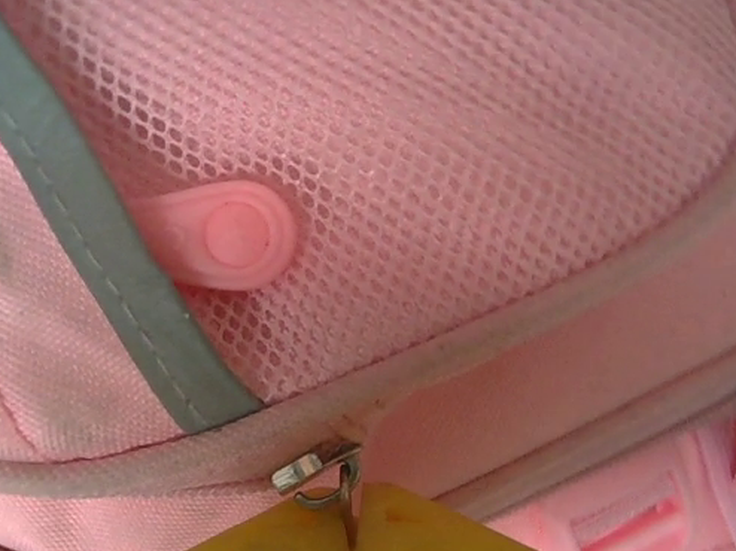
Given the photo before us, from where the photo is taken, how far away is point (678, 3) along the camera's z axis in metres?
0.087

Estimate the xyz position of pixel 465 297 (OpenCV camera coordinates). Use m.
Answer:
(0.013, 0.003, 0.080)

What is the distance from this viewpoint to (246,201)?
75mm

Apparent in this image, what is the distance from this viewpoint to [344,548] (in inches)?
2.72

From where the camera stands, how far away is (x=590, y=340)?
97mm

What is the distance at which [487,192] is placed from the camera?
0.080 m

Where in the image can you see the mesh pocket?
(461, 119)

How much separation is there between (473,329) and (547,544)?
0.224ft

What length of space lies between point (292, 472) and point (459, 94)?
58 mm

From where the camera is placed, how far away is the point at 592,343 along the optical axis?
0.318ft

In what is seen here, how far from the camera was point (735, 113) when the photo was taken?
87mm

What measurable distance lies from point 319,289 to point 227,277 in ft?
0.041

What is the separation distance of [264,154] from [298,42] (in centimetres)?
1.6

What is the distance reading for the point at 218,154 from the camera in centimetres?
7.4

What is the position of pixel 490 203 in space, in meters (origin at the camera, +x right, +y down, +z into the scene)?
(0.016, -0.009, 0.079)
